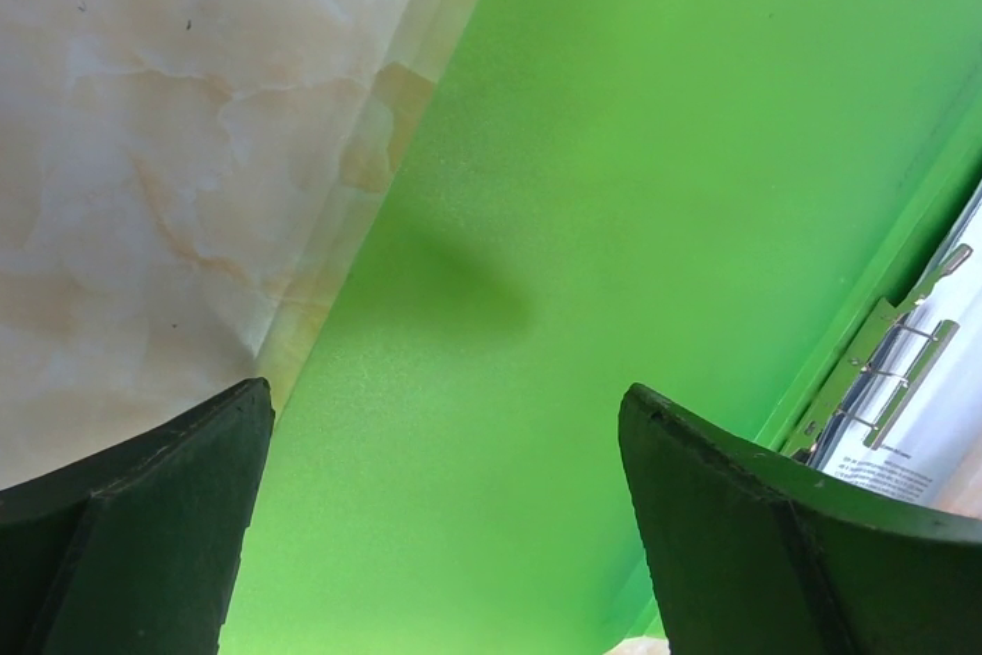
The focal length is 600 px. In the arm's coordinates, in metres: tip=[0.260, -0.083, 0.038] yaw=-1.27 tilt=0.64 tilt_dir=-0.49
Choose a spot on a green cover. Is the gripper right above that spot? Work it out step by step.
Green cover: pixel (697, 157)
Where the gripper would land: (396, 354)
Gap right in the image ≈ 0.106 m
Gap up in the image ≈ 0.048 m
Image right, in the arm's axes = (cos(yaw), sin(yaw)) = (cos(-1.27), sin(-1.27)) = (0.296, -0.955)
Image up, in the arm's axes = (-sin(yaw), cos(yaw)) = (0.955, 0.296)
Move = gap right * image right + gap up * image up = 0.106 * (0.296, -0.955) + 0.048 * (0.955, 0.296) = (0.077, -0.087) m
Target = tip + move = (0.260, -0.083) + (0.077, -0.087) = (0.337, -0.170) m
Distance to move = sqrt(0.077^2 + (-0.087)^2) = 0.116 m
Lined up (within 0.02 m)? 0.116 >= 0.02, so no
